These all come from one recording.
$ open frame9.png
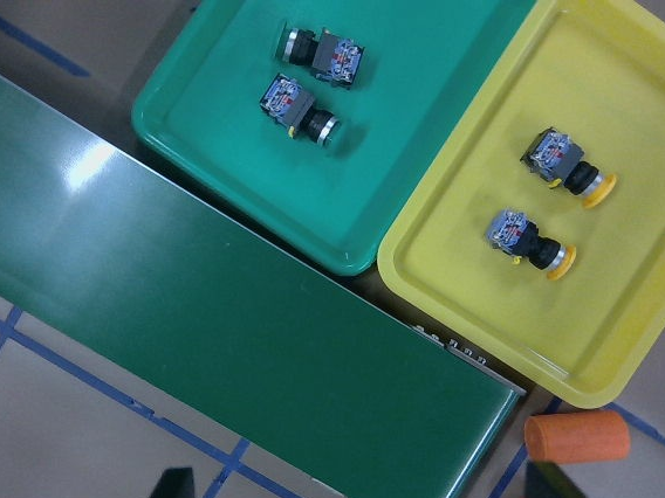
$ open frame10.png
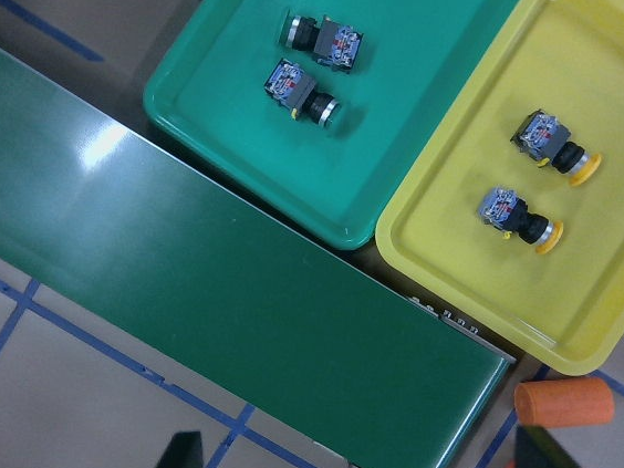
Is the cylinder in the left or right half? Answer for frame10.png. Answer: Right.
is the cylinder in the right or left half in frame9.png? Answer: Right.
